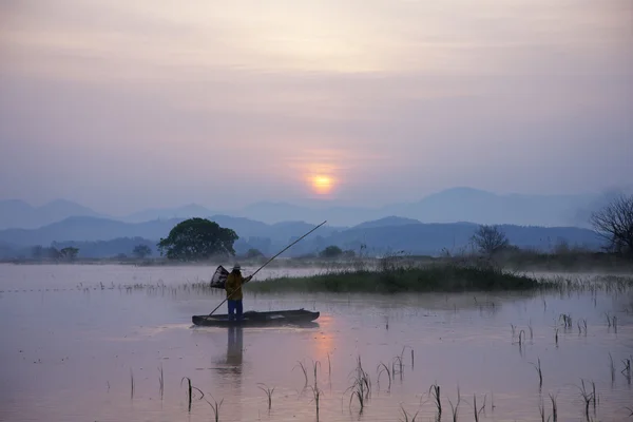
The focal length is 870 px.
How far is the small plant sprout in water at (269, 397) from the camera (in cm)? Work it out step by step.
Endpoints: (259, 383), (271, 409)
True size ≈ 41.5 cm
Apparent size = sqrt((271 - 259)^2 + (409 - 383)^2) = 29 px
Depth = focal length * true size / apparent size = 870 * 41.5 / 29 = 1245.0 cm
